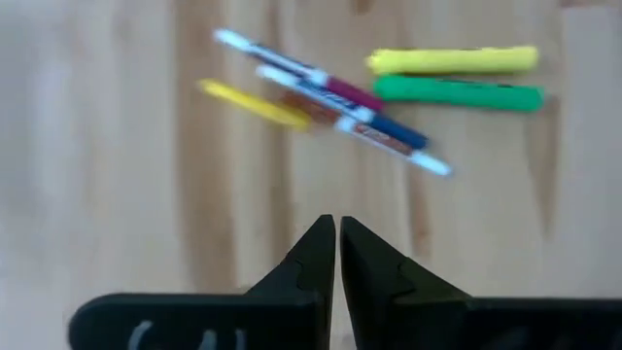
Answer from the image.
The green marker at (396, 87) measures 0.017 m across.
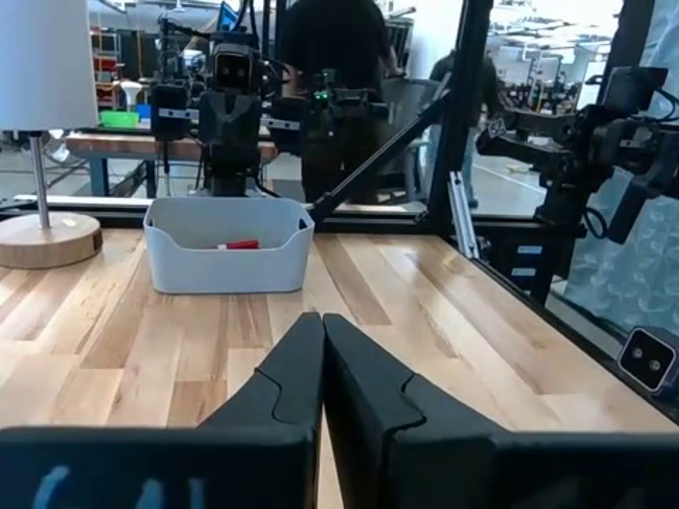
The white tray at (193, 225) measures 0.185 m across.
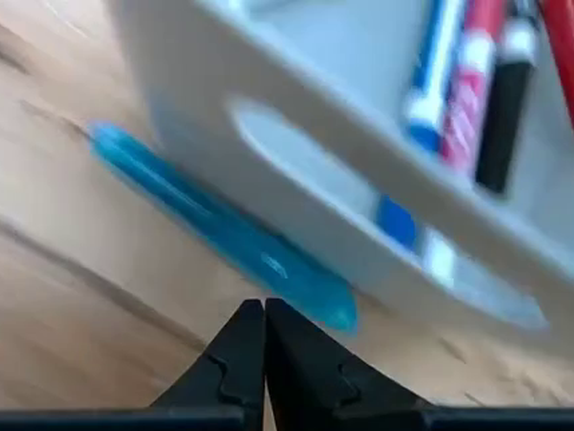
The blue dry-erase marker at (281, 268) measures 0.012 m across.
